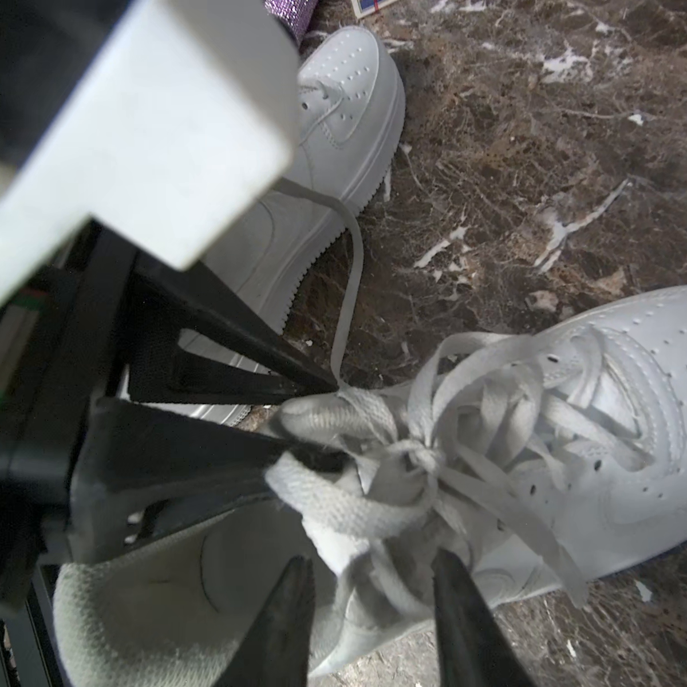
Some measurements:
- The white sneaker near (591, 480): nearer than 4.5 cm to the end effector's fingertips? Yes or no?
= No.
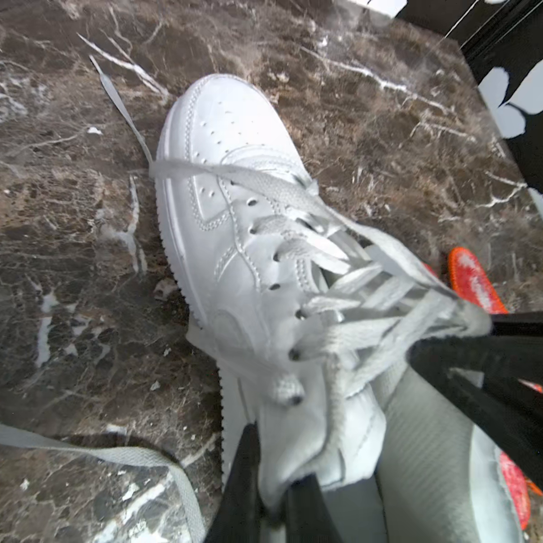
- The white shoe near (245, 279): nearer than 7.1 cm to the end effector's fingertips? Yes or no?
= Yes.
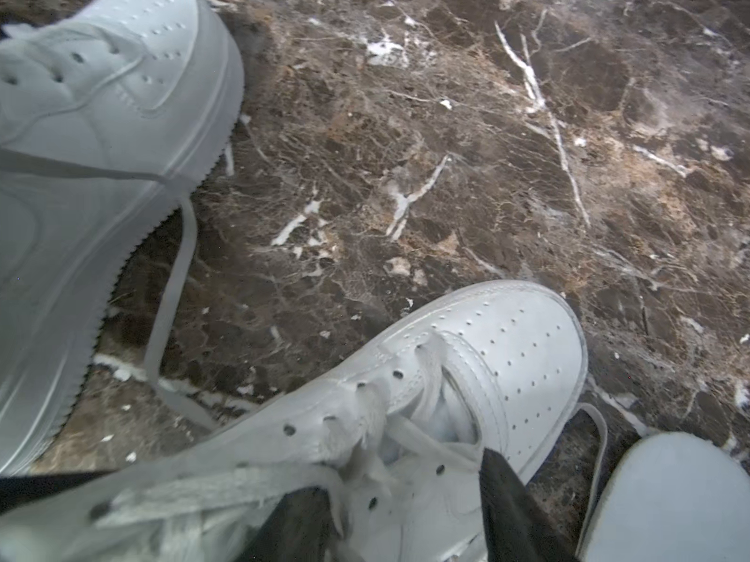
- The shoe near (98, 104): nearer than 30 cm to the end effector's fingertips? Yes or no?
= Yes.
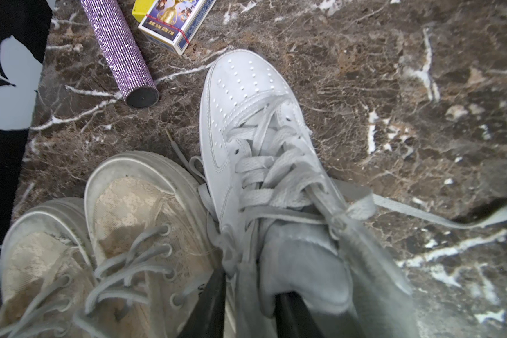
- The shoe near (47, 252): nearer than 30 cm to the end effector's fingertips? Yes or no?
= Yes.
